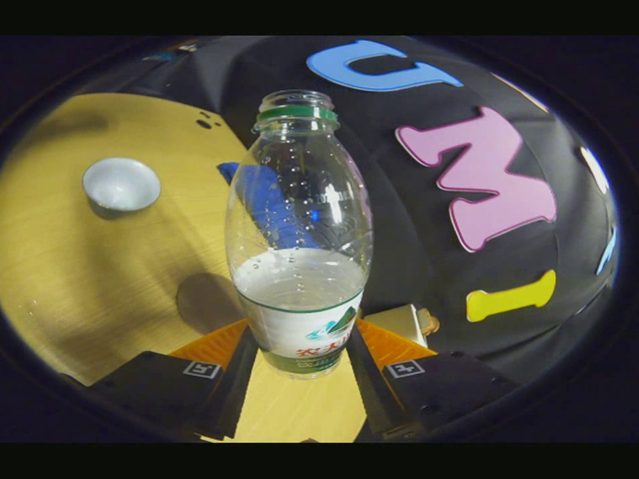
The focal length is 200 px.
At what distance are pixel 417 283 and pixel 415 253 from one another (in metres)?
0.102

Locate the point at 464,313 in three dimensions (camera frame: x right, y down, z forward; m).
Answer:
(0.457, 0.236, 0.442)

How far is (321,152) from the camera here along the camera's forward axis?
0.238ft

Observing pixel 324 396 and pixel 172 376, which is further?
pixel 324 396

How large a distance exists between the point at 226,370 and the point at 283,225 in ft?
0.257

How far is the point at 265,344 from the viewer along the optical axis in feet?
0.328

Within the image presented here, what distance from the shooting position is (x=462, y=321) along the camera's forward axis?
452 mm

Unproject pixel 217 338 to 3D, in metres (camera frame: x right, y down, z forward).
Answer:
(-0.061, 0.067, 0.095)

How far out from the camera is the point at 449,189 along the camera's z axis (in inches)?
13.83

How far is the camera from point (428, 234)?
42.2 centimetres

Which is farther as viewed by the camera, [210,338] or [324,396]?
[324,396]

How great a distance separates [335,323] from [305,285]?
3.0cm

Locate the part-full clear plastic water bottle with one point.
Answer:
[300, 232]

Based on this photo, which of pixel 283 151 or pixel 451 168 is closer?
pixel 283 151

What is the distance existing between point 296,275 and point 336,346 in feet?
0.206

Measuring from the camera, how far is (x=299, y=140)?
0.234ft

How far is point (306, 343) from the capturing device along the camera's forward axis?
0.296ft

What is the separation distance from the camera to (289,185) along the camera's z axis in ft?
0.227
